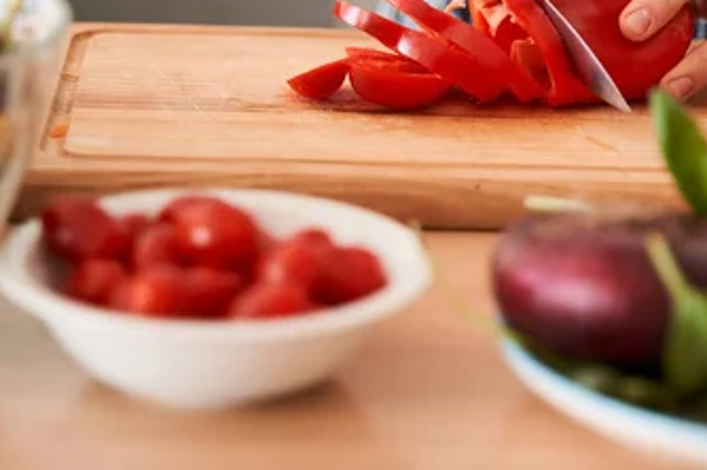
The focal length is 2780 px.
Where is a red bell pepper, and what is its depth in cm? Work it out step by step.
Position in the image: (513, 22)
Opposite edges: (288, 81), (691, 9)
Apparent size = √((691 − 288)² + (81 − 9)²) = 409 px
True size ≈ 18.1 cm
Depth = focal length × true size / apparent size = 2780 × 18.1 / 409 = 123.0 cm
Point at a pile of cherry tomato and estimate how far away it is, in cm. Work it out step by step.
Position in the image: (202, 263)
Opposite edges: (45, 246), (384, 280)
Apparent size = √((384 − 45)² + (280 − 246)²) = 341 px
True size ≈ 10.9 cm
Depth = focal length × true size / apparent size = 2780 × 10.9 / 341 = 88.9 cm
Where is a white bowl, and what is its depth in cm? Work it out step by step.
Position in the image: (221, 341)
Opposite edges: (5, 295), (424, 291)
Apparent size = √((424 − 5)² + (295 − 291)²) = 419 px
True size ≈ 13.2 cm
Depth = focal length × true size / apparent size = 2780 × 13.2 / 419 = 87.6 cm
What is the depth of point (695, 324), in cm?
82.6
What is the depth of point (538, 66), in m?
1.24
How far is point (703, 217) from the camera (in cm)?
87.4
